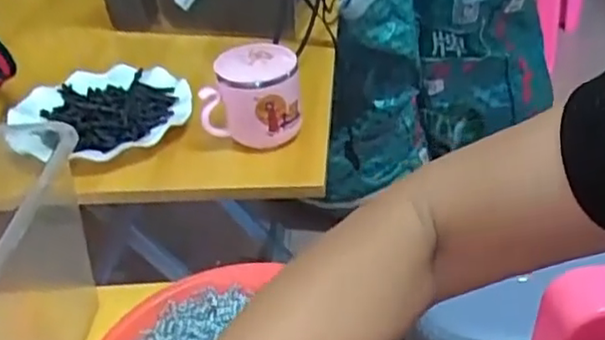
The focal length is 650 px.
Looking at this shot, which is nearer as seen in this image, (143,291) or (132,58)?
(143,291)

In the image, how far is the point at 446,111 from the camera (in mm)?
1278

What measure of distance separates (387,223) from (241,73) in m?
0.35

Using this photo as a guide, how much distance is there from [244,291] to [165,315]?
2.29 inches

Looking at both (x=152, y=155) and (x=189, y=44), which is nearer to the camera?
(x=152, y=155)

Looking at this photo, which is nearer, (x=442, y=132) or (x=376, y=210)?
(x=376, y=210)

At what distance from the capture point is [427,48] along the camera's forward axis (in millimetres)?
1178

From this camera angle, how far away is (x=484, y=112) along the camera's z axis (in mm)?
1298

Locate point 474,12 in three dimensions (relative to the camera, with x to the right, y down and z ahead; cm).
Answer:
(29.4, -27.1, 110.2)

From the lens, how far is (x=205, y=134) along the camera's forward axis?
2.201 feet

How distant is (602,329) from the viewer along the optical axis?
1.497 feet

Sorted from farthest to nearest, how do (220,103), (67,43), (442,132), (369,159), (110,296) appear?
(442,132)
(369,159)
(67,43)
(220,103)
(110,296)

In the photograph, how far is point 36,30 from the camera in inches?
53.76

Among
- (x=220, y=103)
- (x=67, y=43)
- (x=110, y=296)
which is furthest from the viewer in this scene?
(x=67, y=43)

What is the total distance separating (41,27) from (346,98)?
0.66m

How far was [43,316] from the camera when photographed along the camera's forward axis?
49.5 centimetres

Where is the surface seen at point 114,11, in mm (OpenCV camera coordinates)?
(-273, -232, 1002)

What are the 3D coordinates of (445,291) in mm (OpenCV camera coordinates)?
(79, 67, 352)

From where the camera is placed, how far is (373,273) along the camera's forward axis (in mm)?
330

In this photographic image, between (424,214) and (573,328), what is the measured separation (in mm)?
205

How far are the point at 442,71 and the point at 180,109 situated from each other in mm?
654

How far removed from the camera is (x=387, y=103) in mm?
1168

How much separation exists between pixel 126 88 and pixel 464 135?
78.3 cm
